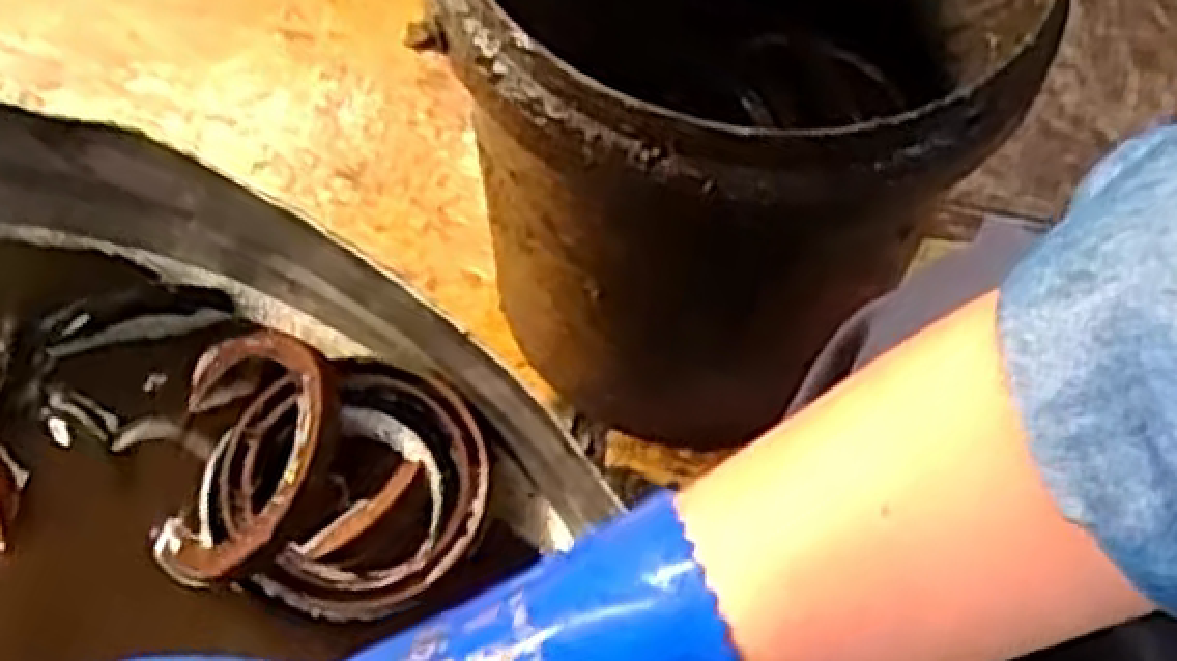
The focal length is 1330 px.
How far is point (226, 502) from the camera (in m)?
0.45
